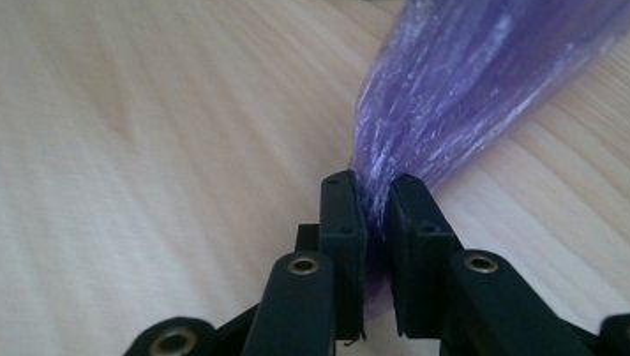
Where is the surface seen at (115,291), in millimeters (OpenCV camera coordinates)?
(-57, 32, 113)

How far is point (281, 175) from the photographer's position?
5.09 inches

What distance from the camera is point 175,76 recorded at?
0.488 ft

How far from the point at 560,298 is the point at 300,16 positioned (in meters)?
0.143

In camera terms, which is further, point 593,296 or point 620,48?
point 620,48

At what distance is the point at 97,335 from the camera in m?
0.107

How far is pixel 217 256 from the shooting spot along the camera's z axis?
11.7 centimetres

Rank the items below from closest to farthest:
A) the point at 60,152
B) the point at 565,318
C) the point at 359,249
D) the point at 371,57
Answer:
the point at 359,249
the point at 565,318
the point at 60,152
the point at 371,57

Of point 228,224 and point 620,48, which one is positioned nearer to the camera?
point 228,224

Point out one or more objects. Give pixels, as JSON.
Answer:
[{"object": "thin translucent purple plastic bag", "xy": [493, 59]}]

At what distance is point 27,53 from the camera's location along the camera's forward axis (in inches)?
6.07

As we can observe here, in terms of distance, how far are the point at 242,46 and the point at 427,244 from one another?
119mm

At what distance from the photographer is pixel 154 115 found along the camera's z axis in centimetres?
14.1

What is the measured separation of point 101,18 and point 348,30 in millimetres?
103

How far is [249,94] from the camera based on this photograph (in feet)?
0.476

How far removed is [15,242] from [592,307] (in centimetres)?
17.3

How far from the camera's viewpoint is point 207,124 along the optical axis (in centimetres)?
13.9

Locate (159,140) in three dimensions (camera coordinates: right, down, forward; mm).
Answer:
(-54, -13, 136)
